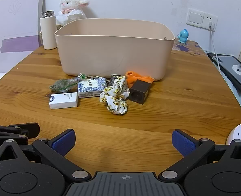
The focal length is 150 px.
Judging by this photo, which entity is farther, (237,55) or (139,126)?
(237,55)

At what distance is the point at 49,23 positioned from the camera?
479 millimetres

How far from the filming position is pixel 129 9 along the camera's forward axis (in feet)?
2.173

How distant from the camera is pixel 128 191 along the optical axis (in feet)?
0.158

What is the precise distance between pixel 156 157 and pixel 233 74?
57.1 centimetres

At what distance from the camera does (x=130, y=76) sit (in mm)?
343

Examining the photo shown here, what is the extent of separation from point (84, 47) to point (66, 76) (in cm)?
11.2

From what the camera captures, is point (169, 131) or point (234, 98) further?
point (234, 98)

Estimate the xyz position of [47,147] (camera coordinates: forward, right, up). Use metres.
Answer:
(0.078, -0.043, -0.029)

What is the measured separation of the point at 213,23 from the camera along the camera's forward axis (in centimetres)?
60.9

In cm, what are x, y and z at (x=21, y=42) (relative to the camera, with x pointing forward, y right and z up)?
(73.2, -60.8, 32.8)

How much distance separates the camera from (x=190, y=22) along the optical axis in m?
0.645

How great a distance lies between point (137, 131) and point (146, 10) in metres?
0.633

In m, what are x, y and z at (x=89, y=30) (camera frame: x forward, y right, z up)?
(0.479, -0.109, 0.230)

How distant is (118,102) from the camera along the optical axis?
290mm

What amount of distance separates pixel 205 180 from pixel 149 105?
27.2 cm

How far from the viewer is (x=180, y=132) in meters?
0.123

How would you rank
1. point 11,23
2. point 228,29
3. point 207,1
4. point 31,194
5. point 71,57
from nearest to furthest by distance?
point 31,194
point 71,57
point 207,1
point 228,29
point 11,23

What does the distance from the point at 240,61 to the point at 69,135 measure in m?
0.993

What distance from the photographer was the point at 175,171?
0.060 metres

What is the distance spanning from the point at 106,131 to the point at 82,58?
0.597ft

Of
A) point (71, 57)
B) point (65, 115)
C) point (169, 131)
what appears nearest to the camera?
point (169, 131)
